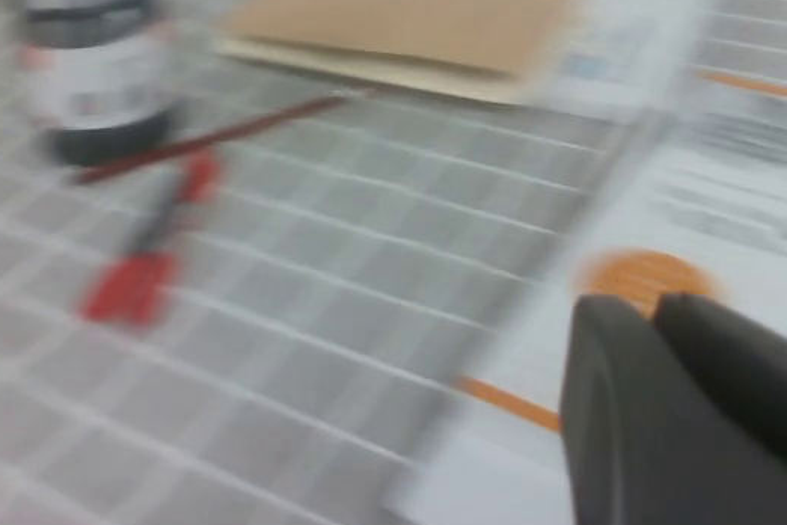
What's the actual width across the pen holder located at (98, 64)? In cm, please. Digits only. 8.4
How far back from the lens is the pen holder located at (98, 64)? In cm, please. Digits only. 49.4
